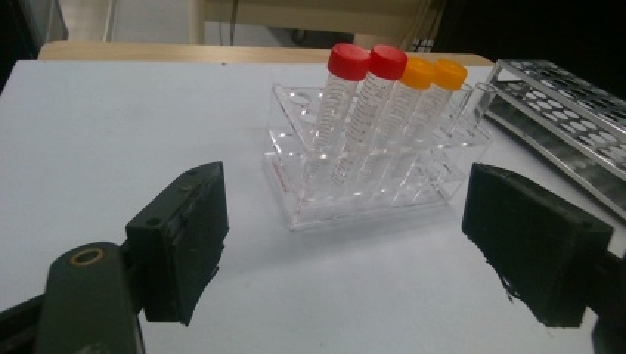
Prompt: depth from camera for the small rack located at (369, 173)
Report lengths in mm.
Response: 229

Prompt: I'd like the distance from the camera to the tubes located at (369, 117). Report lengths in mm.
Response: 193

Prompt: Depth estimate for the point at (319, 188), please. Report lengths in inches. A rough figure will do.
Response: 9

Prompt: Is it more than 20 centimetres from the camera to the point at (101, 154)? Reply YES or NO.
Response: YES

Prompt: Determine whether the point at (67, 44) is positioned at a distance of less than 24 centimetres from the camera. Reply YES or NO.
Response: NO

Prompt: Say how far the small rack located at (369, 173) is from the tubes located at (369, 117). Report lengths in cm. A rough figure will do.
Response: 5

